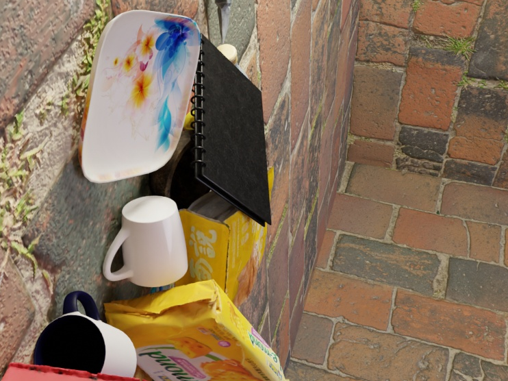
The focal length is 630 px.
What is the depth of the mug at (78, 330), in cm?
67.2
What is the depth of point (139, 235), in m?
0.734
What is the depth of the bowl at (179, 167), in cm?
84.6
